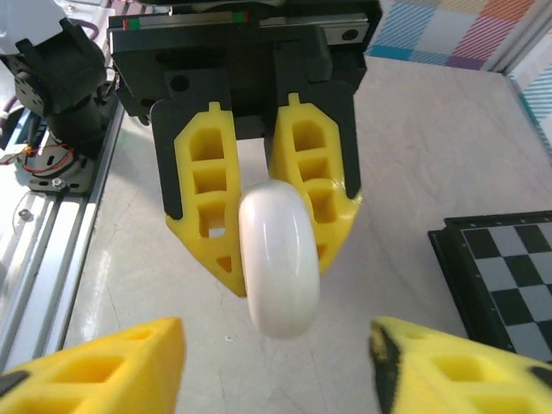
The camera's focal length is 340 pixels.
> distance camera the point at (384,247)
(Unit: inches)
approximately 17.6 inches
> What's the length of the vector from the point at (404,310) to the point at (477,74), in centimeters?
approximately 54.3 centimeters
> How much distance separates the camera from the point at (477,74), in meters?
approximately 0.680 meters
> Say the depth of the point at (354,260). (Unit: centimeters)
approximately 43.0 centimeters
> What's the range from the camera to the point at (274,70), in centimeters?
approximately 11.2 centimeters
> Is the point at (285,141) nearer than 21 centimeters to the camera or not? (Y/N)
Y
